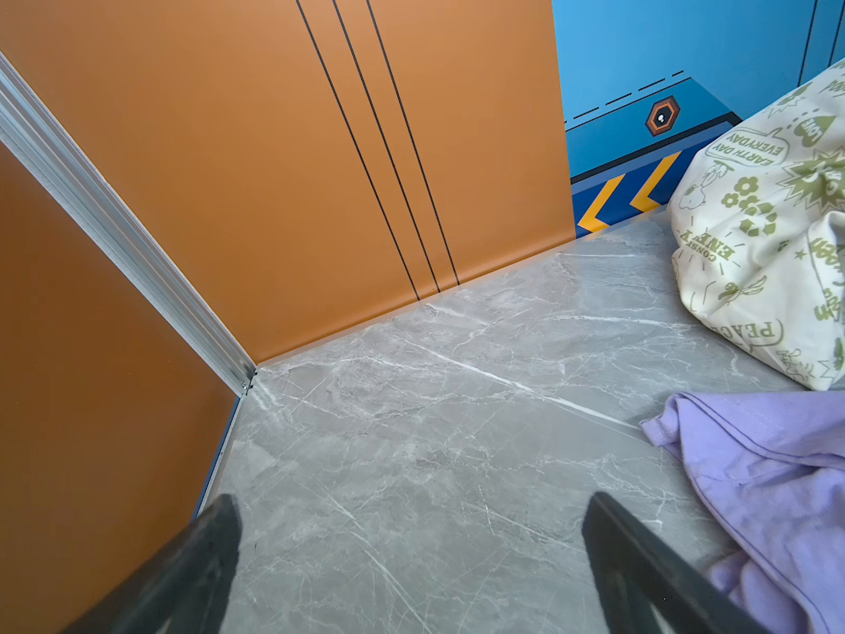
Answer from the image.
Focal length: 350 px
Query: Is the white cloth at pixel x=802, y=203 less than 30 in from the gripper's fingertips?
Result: Yes.
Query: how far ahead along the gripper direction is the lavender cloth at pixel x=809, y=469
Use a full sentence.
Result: Projected onto the approach axis, the distance from the fingertips to the lavender cloth at pixel x=809, y=469 comes to 0.100 m.
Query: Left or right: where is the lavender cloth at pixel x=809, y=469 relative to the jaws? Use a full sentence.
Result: The lavender cloth at pixel x=809, y=469 is positioned to the gripper's right.
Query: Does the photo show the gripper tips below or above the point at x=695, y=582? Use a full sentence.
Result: The gripper tips appear above the point at x=695, y=582 in the photo.
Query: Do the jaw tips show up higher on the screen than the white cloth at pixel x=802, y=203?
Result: No.
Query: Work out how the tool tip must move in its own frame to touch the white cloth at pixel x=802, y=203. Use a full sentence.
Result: The hand-frame displacement from the fingertips to the white cloth at pixel x=802, y=203 is 0.339 m right, 0.028 m up and 0.248 m forward.
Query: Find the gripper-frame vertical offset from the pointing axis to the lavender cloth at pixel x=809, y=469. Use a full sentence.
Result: The up/down offset of the lavender cloth at pixel x=809, y=469 from the tool axis, in the tool frame, is 0.103 m down.
